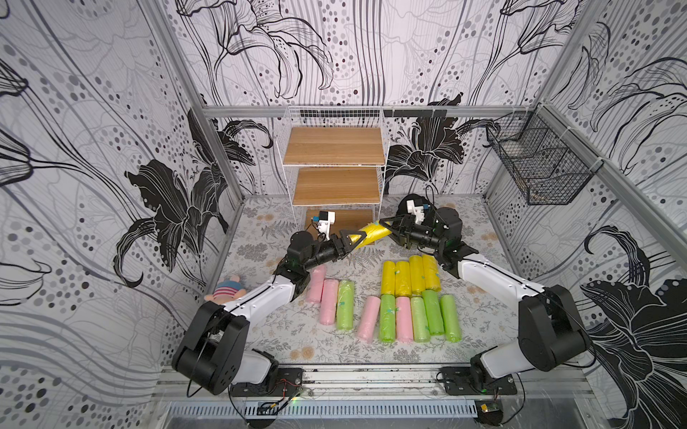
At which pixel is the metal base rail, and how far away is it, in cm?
(403, 392), 74.2 cm
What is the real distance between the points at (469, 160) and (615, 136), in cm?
49.0
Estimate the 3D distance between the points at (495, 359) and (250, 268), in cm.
83.1
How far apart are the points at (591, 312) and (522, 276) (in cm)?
28.3
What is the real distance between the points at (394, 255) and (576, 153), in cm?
64.6
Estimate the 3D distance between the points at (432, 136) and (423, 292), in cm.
61.0
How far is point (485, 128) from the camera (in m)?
0.981
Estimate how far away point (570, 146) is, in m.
0.779
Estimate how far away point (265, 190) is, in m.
1.251
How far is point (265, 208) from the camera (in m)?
1.194
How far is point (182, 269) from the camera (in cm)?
86.4
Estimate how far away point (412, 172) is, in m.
1.172
